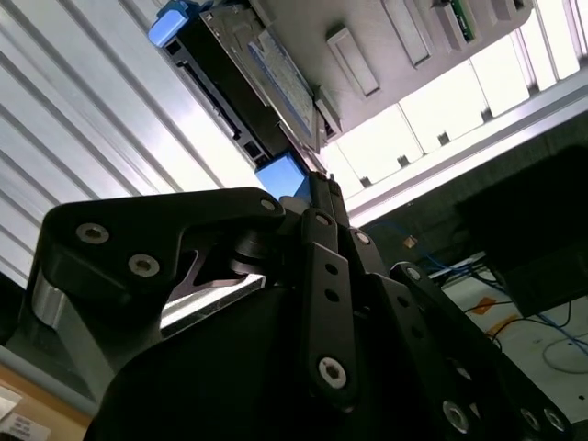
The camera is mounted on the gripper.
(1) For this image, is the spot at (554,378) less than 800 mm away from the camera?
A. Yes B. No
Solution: B.
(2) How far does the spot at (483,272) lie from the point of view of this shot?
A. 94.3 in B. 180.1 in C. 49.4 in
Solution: C.
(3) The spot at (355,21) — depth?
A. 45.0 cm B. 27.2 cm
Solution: B.
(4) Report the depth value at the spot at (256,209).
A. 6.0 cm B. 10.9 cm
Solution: B.
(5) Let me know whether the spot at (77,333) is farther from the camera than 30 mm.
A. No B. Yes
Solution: B.
